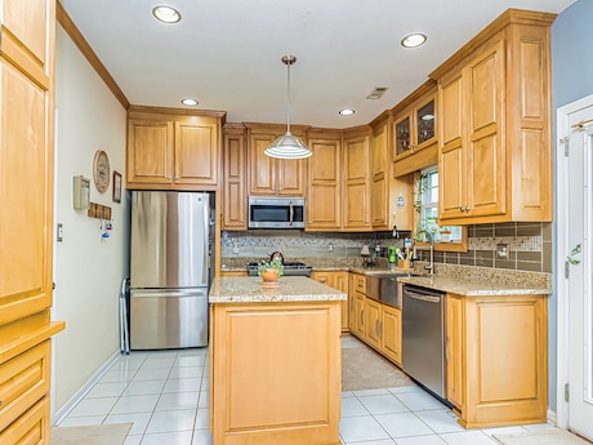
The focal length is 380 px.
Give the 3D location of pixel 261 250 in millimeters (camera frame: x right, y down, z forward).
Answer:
(-484, 394, 5086)

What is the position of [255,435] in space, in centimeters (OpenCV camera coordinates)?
(-23, 119, 204)

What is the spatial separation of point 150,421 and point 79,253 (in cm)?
131

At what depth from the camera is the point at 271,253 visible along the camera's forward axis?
5.10 meters

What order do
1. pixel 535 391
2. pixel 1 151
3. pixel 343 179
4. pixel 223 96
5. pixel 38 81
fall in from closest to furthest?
pixel 1 151, pixel 38 81, pixel 535 391, pixel 223 96, pixel 343 179

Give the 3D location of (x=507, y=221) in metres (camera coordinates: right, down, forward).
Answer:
(1.36, 0.00, 2.48)

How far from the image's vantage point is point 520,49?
2.51 metres

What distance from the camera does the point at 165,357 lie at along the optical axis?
12.4ft

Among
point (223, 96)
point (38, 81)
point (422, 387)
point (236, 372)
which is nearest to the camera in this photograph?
point (38, 81)

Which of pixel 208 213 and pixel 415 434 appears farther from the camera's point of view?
pixel 208 213

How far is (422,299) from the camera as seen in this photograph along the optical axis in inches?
114

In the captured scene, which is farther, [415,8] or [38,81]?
[415,8]

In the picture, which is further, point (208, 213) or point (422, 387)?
point (208, 213)

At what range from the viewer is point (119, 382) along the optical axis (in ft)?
10.1

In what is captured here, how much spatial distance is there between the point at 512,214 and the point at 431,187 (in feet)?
5.77

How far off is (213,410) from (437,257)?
2710mm

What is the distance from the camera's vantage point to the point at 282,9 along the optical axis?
240cm

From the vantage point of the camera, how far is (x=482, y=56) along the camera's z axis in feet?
8.91

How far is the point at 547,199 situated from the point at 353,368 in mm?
2119

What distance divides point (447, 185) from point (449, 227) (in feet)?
2.56

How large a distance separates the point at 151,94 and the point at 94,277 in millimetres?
1868

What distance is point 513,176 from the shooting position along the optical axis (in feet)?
8.10

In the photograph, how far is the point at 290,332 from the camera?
2.13 m
